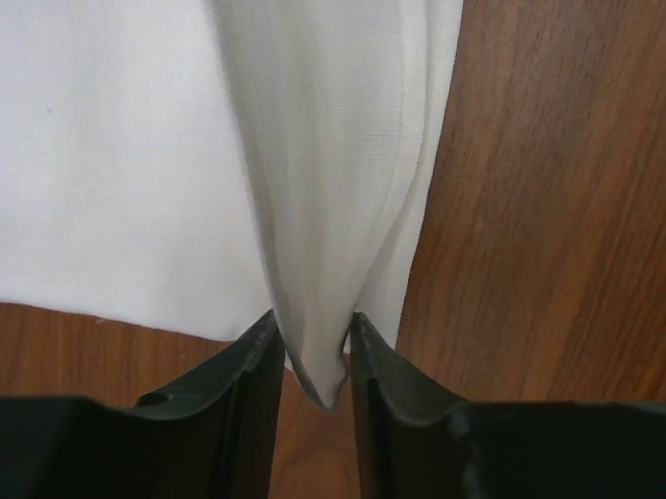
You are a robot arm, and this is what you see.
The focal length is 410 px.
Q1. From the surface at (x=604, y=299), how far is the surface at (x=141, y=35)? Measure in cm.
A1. My estimate is 22cm.

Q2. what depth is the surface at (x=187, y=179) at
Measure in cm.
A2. Its depth is about 17cm.

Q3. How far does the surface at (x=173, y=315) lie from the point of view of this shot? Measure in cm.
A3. Roughly 20cm from the viewpoint.

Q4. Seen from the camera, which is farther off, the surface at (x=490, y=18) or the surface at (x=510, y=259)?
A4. The surface at (x=510, y=259) is further.

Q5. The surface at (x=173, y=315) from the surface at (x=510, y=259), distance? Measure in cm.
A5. Around 16cm.

